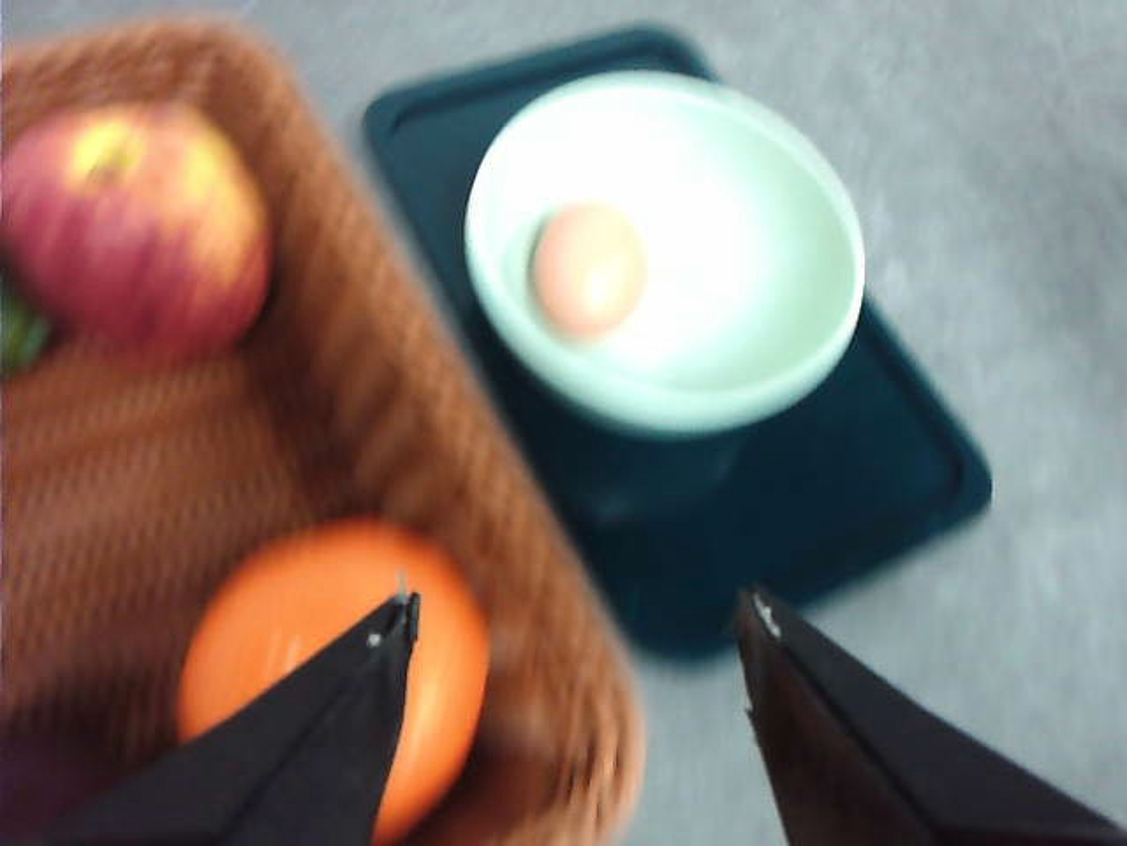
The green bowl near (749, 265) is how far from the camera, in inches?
12.7
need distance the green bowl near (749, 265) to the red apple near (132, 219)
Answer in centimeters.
21.6
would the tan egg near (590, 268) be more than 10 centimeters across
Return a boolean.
false
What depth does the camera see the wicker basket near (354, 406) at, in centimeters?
26.3
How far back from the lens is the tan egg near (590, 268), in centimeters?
29.5
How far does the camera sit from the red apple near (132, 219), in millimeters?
219
